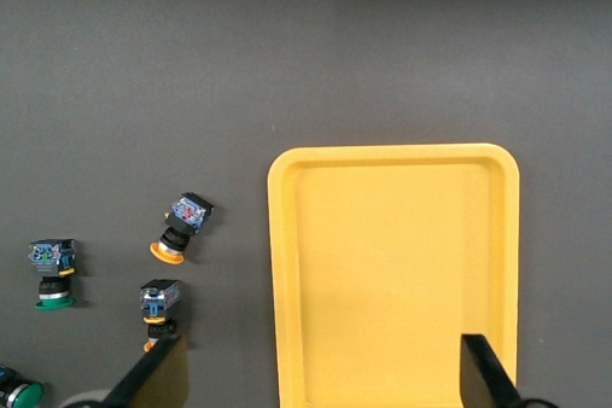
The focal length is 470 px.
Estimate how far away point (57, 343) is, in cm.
57.3
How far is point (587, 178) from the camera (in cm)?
51.6
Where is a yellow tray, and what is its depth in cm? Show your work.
Pixel: (395, 287)
Opposite edges: (273, 292), (517, 292)
Apparent size = 517 − 273 = 244 px
True size ≈ 26.8 cm
Distance = focal length × true size / apparent size = 470 × 26.8 / 244 = 51.6 cm
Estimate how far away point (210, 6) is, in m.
0.51
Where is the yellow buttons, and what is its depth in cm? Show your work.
Pixel: (159, 306)
Opposite edges: (143, 313), (175, 313)
Apparent size = 175 − 143 = 32 px
True size ≈ 3.5 cm
Distance = focal length × true size / apparent size = 470 × 3.5 / 32 = 51.4 cm
